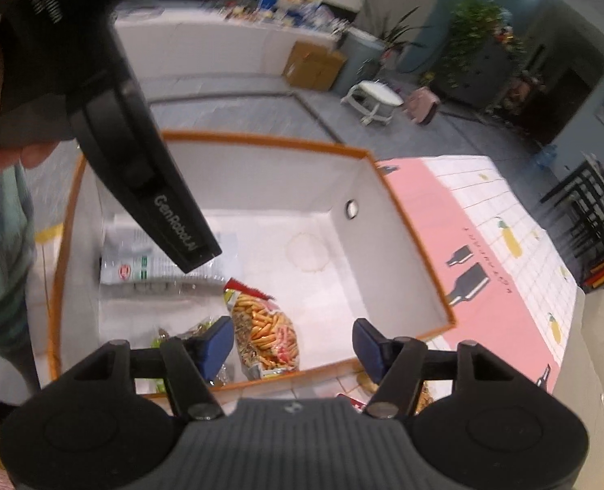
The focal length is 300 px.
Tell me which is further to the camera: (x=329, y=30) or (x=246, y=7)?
(x=329, y=30)

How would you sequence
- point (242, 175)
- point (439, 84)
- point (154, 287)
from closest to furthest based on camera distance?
point (154, 287) < point (242, 175) < point (439, 84)

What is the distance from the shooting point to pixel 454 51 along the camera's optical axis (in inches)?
86.15

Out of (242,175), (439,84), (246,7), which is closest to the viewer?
(242,175)

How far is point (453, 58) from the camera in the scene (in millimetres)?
2248

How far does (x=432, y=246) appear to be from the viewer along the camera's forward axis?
1.548 ft

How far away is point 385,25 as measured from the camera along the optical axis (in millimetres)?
1733

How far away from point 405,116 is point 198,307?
6.635ft

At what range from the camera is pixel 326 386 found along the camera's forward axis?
0.922 ft

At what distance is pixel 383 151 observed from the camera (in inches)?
57.02

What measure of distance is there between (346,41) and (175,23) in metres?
0.96

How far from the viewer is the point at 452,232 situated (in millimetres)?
520

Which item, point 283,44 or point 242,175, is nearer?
point 242,175

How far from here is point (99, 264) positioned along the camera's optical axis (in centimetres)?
25.4

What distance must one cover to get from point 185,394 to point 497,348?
49.9 cm

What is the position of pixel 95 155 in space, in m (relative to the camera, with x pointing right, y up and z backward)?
(-0.051, 0.023, -0.060)

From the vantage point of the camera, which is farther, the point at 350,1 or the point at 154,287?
the point at 350,1

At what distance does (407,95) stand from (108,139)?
2.52 meters

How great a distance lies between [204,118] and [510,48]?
11.187ft

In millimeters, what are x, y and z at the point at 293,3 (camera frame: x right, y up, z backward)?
(-31, 1340, -1289)

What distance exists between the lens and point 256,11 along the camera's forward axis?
126.0 centimetres

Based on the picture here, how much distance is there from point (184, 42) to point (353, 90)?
0.94 m

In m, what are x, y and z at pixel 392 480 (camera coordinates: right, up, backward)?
(0.015, -0.037, -0.036)
